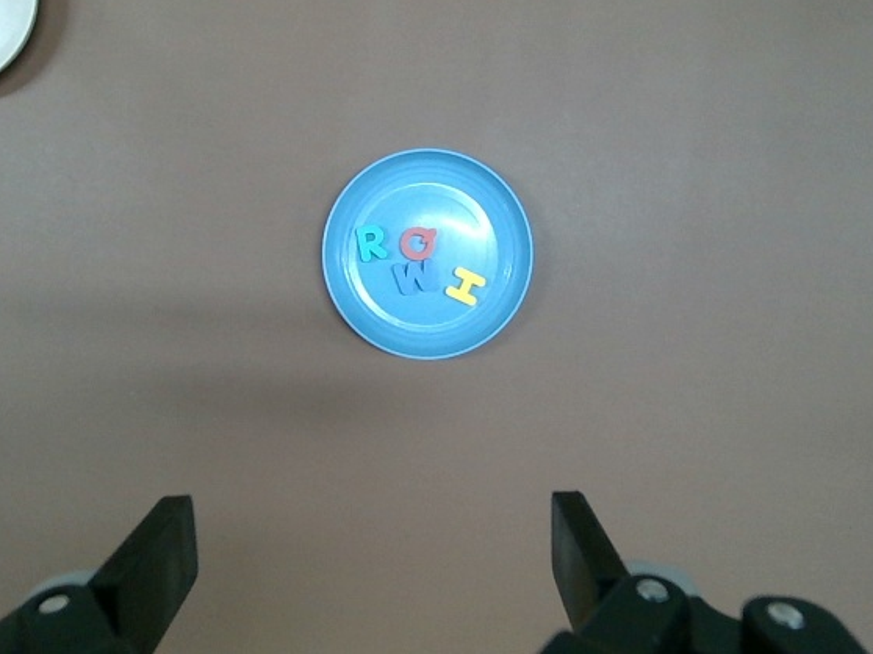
How much more must the gripper move forward for its fingers to be level with the blue plate at pixel (382, 316)? Use cm.
That'd be 42.3 cm.
